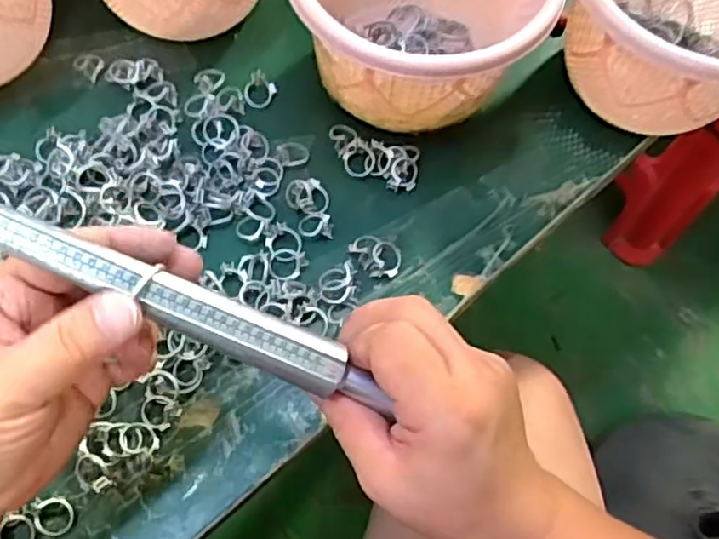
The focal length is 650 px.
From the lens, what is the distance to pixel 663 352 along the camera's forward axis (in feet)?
3.923

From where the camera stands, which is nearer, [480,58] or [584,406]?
[480,58]

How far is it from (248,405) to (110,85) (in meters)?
0.232

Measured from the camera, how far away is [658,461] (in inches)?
40.46

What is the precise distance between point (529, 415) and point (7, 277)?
0.413 m

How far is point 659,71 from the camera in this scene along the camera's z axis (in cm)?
37.7

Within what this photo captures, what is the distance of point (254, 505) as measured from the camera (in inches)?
38.33

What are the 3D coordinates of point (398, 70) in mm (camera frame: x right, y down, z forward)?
(19, -102, 365)

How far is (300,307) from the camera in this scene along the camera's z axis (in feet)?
1.197

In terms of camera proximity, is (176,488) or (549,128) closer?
(176,488)

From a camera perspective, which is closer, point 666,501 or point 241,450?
point 241,450

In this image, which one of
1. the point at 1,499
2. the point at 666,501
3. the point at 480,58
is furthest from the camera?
the point at 666,501

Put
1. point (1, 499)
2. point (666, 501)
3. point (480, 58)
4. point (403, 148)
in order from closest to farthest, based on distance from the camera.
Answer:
point (1, 499) → point (480, 58) → point (403, 148) → point (666, 501)

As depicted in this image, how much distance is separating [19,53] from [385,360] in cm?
31.9

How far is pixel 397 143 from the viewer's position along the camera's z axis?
1.391 feet

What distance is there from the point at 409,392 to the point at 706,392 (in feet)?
3.499

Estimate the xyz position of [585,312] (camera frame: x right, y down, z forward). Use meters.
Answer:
(0.377, 0.078, 1.123)

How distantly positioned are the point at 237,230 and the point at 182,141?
0.071 m

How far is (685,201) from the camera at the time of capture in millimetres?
1139

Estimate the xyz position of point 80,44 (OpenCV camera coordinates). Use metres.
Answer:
(-0.188, -0.147, 0.450)

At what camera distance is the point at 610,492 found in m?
1.078

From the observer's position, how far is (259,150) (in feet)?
1.377

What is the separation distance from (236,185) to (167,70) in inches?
3.98
